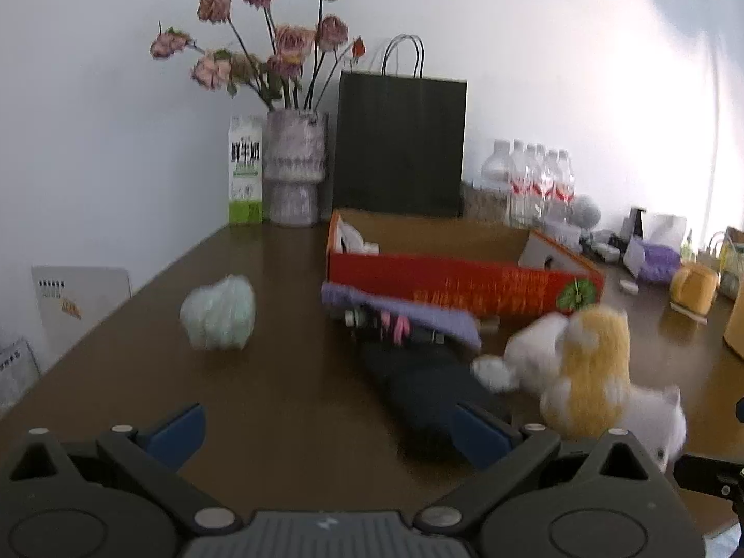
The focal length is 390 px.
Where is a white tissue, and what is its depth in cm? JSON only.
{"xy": [218, 314], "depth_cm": 31.2}
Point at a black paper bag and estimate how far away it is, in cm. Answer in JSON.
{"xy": [399, 148], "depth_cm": 70.4}
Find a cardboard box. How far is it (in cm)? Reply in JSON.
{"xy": [480, 268], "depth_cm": 37.4}
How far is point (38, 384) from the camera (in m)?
0.269
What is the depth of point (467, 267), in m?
0.375
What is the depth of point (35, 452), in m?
0.069
